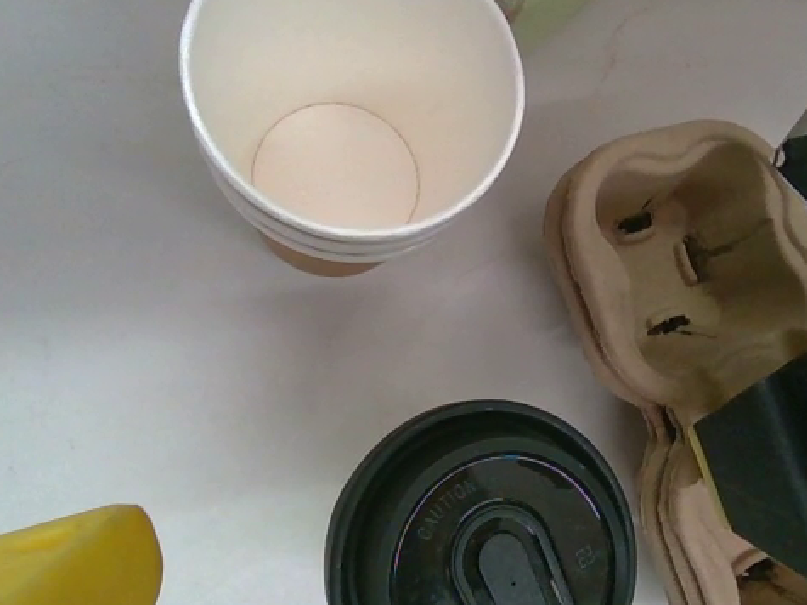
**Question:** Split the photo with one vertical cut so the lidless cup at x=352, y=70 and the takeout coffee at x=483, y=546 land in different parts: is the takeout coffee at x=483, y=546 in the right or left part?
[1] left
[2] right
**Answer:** 2

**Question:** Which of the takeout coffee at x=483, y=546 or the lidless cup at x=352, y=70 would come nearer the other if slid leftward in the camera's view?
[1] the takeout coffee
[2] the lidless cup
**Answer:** 1

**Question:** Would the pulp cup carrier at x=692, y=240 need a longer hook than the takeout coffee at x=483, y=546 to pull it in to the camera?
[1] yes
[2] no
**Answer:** 1

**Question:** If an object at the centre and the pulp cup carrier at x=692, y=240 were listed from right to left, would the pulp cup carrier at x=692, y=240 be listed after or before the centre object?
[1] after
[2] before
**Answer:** 2

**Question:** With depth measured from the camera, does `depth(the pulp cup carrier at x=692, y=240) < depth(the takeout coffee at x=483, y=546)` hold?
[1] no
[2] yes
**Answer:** 1

